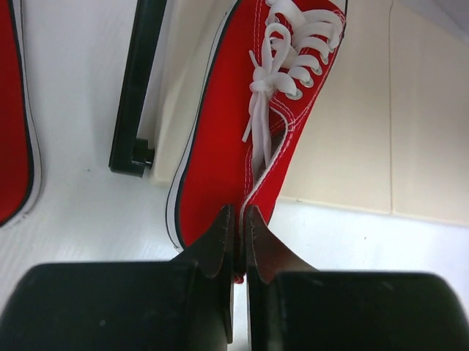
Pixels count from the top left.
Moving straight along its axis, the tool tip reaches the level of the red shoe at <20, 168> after 1.8 centimeters.
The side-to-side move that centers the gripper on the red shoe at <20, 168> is 11.8 centimeters to the left.
